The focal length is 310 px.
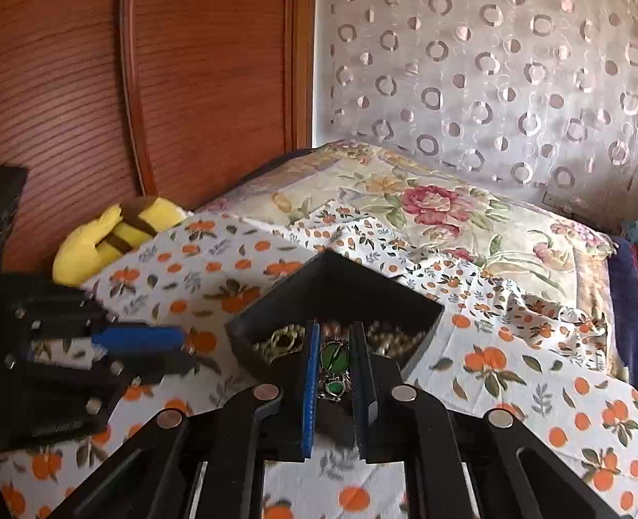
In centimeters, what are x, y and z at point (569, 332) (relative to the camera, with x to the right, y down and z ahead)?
(53.7, 16.2, 50.4)

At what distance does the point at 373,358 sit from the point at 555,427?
0.792 feet

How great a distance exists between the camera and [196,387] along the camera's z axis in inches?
9.55

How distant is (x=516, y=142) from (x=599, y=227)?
0.764 metres

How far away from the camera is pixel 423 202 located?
106.8 cm

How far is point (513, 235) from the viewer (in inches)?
35.62

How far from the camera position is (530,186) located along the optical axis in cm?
162.1

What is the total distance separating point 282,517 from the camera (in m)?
0.160

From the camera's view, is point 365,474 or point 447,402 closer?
point 365,474

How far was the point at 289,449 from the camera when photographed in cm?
6.7

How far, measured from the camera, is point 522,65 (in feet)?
4.143

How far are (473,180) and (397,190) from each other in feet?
3.414

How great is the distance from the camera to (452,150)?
1825 mm

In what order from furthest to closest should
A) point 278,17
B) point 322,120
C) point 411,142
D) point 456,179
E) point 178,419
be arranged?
point 322,120 > point 411,142 > point 456,179 > point 278,17 > point 178,419

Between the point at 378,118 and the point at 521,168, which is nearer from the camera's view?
the point at 521,168

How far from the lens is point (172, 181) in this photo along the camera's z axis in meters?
0.918

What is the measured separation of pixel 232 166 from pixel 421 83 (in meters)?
1.355

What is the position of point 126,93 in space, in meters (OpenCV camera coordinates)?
(-0.532, -0.446, 0.650)

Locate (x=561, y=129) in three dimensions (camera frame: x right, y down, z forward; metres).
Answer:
(1.419, -0.765, 1.316)

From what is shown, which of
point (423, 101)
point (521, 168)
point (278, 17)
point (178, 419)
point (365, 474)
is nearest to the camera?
point (178, 419)

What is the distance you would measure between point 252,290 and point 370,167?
3.426 feet

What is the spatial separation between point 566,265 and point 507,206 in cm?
36.3

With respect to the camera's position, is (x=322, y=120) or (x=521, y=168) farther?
(x=322, y=120)
